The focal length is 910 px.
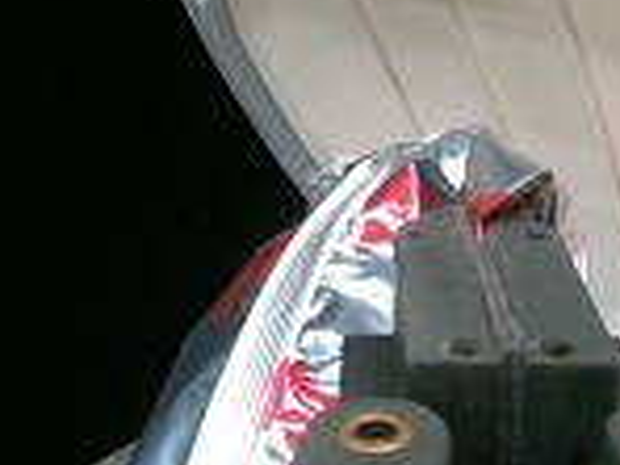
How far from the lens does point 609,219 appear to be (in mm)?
234

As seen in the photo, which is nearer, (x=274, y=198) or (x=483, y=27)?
(x=483, y=27)

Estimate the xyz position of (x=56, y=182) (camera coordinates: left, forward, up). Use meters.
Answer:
(0.329, 1.230, 0.066)

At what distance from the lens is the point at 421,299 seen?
9.0 centimetres

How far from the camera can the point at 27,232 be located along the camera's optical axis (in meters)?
1.229

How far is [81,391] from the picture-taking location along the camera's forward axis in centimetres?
136.3

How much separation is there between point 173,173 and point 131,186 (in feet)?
0.219

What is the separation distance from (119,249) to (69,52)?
0.290 m

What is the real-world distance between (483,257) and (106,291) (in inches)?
50.12

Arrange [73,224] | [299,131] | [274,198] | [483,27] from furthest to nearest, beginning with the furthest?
1. [274,198]
2. [73,224]
3. [299,131]
4. [483,27]

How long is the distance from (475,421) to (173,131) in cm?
126.6

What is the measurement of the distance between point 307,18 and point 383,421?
0.198 m

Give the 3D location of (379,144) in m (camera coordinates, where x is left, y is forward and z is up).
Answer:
(-0.022, 0.284, 0.027)

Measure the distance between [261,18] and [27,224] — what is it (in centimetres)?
102.2

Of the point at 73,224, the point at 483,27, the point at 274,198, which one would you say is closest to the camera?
the point at 483,27

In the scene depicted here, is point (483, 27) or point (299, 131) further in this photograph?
point (299, 131)

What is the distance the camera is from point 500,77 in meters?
0.224

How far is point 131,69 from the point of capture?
1246mm

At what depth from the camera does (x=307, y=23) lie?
258 mm

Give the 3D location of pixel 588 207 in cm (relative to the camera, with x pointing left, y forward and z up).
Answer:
(-7.4, 23.7, 0.7)

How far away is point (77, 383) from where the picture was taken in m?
1.356

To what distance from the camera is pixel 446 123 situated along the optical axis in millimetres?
253

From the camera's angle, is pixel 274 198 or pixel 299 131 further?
pixel 274 198
